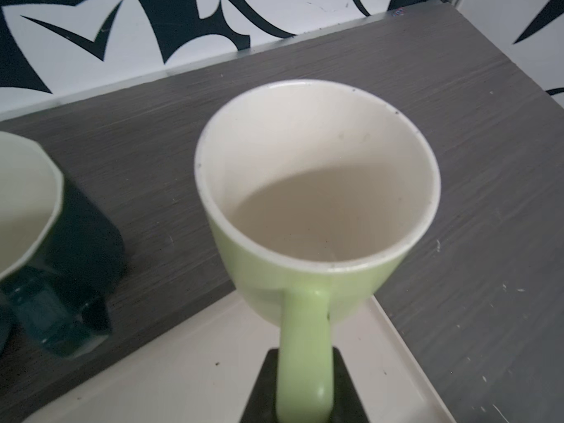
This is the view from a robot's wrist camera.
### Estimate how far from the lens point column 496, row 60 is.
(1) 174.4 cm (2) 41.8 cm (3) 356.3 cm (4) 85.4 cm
2

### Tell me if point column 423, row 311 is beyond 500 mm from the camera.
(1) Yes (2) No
2

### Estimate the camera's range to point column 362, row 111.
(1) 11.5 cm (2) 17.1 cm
1

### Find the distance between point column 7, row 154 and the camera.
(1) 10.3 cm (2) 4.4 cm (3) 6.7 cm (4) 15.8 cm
4

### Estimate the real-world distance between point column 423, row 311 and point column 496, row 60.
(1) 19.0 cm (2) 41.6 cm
2

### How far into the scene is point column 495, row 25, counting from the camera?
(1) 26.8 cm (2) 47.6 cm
2

